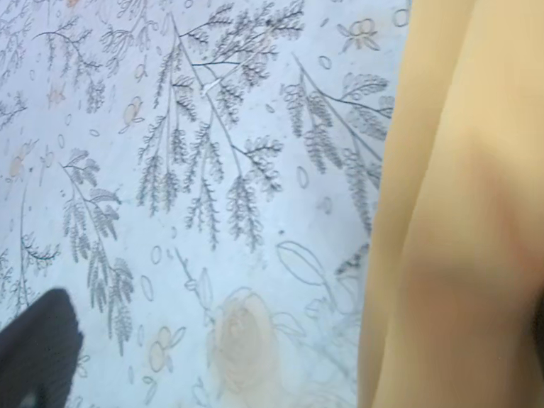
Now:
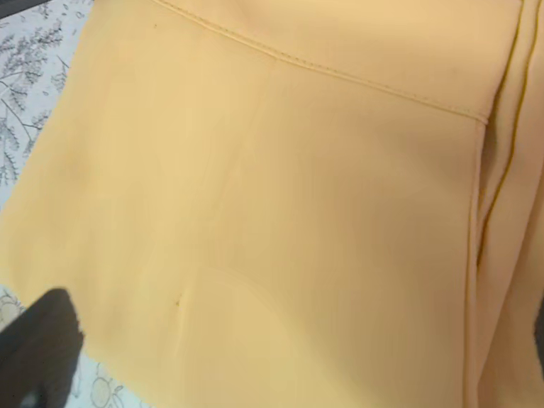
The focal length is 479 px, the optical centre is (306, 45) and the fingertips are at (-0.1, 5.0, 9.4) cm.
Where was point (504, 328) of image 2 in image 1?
out of view
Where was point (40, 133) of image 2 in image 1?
[260, 174]
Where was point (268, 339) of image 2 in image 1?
out of view
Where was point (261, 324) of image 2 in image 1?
out of view
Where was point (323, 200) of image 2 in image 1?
out of view
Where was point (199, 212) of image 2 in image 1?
out of view
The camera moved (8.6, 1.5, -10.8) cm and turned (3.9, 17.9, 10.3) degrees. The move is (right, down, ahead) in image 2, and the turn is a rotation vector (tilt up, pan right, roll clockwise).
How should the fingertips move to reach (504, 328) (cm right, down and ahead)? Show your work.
Match in image 1: out of view, so can't triangulate
Depth ≈ 14.2 cm
Right of the camera ≈ 5.9 cm
Down from the camera ≈ 7.9 cm
From the fingertips = (right, down, depth) − fingertips = (5.9, 7.9, 14.2) − (-0.1, 5.0, 9.4) = (6.0, 2.9, 4.8) cm
Is that point where the fingertips would close? no
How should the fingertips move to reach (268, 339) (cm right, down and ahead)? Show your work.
Match in image 1: out of view, so can't triangulate
Depth ≈ 15.6 cm
Right of the camera ≈ -1.3 cm
Down from the camera ≈ 9.0 cm
From the fingertips = (right, down, depth) − fingertips = (-1.3, 9.0, 15.6) − (-0.1, 5.0, 9.4) = (-1.2, 4.0, 6.2) cm
Is that point where the fingertips would close? no
